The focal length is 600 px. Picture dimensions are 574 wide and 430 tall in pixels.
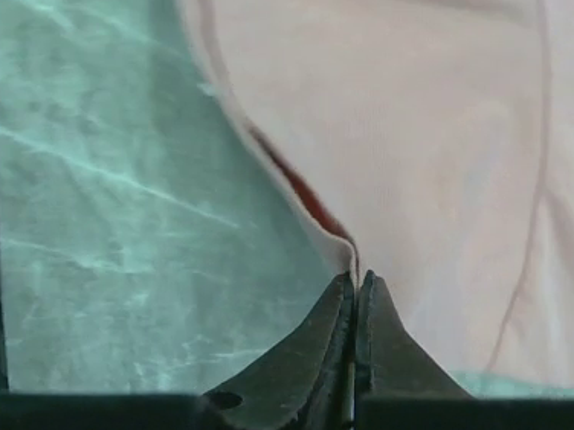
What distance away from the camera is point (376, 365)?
87mm

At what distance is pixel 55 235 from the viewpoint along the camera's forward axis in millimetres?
238

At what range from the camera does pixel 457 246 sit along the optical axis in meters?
0.262

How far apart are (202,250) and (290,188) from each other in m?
0.046

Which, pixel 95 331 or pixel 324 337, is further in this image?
pixel 95 331

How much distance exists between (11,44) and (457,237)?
0.606 ft

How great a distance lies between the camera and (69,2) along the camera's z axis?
0.213m

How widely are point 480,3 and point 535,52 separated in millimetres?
35

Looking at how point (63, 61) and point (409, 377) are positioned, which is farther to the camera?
point (63, 61)

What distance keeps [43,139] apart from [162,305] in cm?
7.8

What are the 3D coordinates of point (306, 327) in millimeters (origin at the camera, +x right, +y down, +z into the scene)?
(4, 20, 107)

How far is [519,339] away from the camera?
29.7 cm

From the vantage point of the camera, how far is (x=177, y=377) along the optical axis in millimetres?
268

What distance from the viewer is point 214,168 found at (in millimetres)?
240

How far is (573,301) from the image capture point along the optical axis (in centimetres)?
29.5

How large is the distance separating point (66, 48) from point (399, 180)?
0.131 meters

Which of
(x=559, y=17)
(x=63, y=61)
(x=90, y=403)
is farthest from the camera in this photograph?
(x=559, y=17)

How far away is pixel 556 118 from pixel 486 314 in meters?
0.099

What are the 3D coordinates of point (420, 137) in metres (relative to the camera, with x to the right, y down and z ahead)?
(0.055, -0.032, 0.242)

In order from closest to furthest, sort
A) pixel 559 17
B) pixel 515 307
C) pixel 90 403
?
pixel 90 403 < pixel 559 17 < pixel 515 307

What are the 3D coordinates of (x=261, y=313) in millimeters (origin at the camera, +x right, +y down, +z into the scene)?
(-10, 43, 265)

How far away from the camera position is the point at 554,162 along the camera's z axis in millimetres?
266
